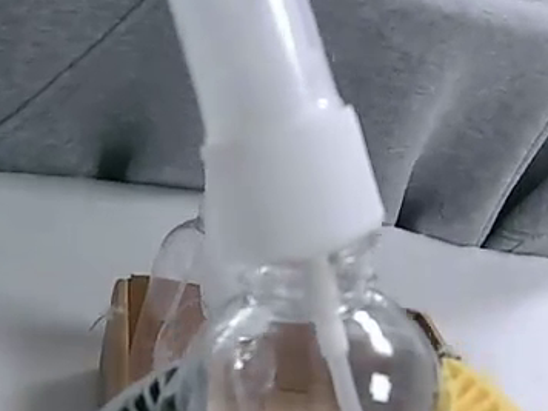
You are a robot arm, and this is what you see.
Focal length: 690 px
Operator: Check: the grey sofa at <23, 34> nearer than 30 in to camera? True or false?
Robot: true
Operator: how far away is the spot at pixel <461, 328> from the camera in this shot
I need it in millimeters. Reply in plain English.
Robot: In camera coordinates, the spot at pixel <461, 328> has a depth of 450 mm.
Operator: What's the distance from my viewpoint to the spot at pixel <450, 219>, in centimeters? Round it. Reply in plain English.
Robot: The camera is separated from the spot at pixel <450, 219> by 53 cm.
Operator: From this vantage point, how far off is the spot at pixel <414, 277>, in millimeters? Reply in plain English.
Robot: The spot at pixel <414, 277> has a depth from the camera of 493 mm.
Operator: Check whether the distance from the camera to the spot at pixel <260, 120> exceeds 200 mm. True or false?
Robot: false
